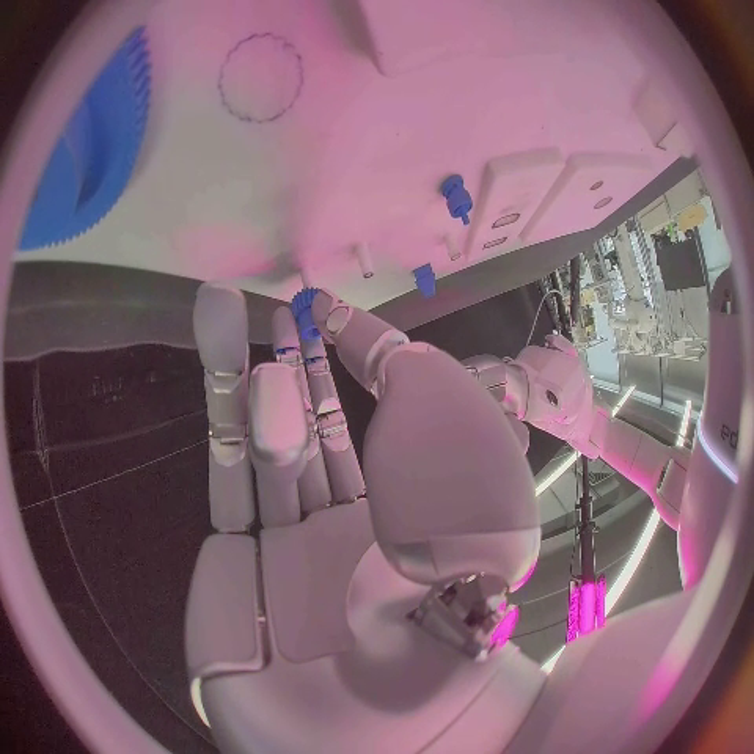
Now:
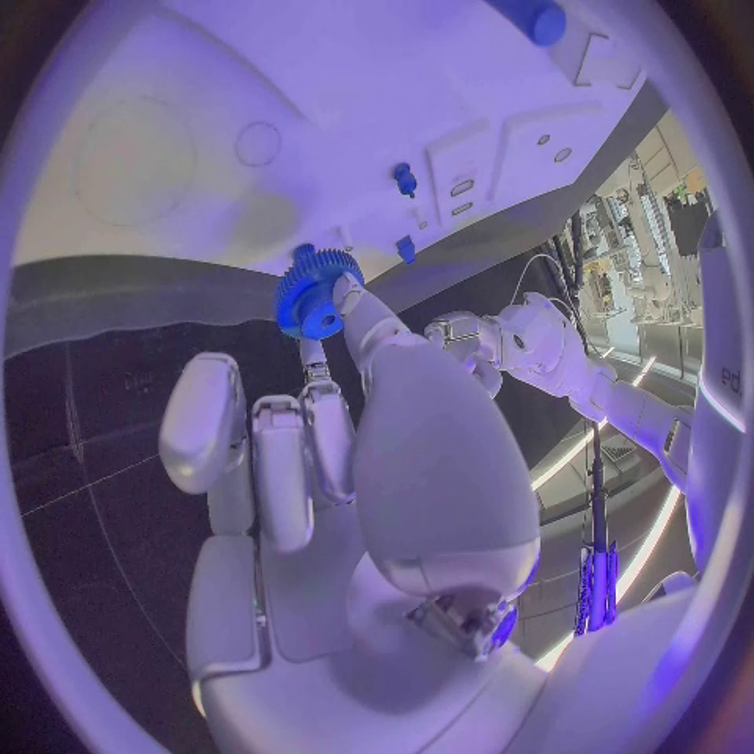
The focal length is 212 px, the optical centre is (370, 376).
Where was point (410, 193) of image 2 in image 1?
[463, 218]
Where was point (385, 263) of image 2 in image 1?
[397, 290]
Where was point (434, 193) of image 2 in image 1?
[477, 222]
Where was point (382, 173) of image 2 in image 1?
[428, 183]
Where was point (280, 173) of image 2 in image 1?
[294, 150]
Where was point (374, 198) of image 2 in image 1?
[410, 215]
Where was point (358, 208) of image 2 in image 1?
[388, 224]
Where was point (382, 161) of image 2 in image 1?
[434, 167]
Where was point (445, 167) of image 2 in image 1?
[501, 194]
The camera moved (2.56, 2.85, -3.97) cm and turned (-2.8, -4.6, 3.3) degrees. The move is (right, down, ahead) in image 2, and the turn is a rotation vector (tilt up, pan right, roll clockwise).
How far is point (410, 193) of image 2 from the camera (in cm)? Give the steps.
In image 1: (463, 218)
Lens distortion: too large to triangulate
Estimated depth ≈ 13.0 cm
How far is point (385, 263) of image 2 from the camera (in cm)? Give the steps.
In image 1: (397, 290)
Lens distortion: too large to triangulate
Estimated depth ≈ 28.3 cm
